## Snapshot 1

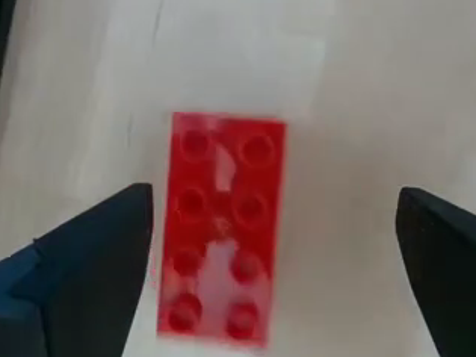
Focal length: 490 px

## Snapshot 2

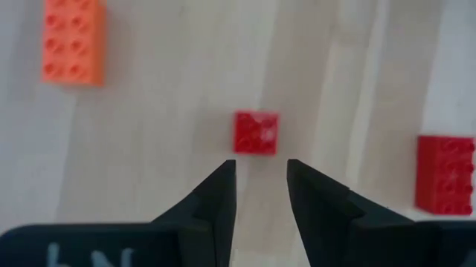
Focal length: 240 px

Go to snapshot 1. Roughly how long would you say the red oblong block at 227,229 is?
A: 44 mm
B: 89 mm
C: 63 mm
C
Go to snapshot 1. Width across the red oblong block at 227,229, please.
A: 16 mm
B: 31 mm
B
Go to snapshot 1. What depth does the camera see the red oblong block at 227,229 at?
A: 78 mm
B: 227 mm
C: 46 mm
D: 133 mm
D
